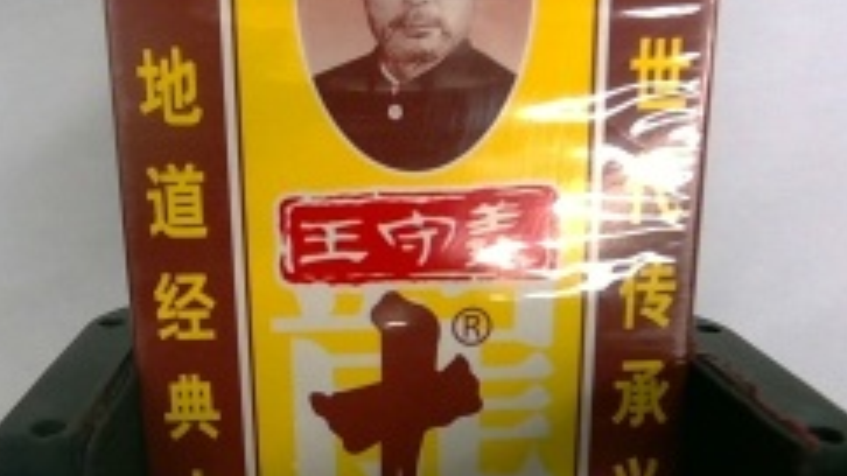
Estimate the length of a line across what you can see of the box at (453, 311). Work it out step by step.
Physical size: about 5.6 cm
Edge pixels: (134, 311), (691, 311)
Size in pixels = 691 - 134 = 557 px
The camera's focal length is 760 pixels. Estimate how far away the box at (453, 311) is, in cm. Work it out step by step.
Distance = focal length * physical size / size in pixels = 760 * 5.6 / 557 = 7.6 cm
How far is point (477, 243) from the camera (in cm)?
7.5
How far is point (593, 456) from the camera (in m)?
0.080
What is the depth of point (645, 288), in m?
0.076
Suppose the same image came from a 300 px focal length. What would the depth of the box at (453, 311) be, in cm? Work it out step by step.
Distance = focal length * physical size / size in pixels = 300 * 5.6 / 557 = 3.0 cm
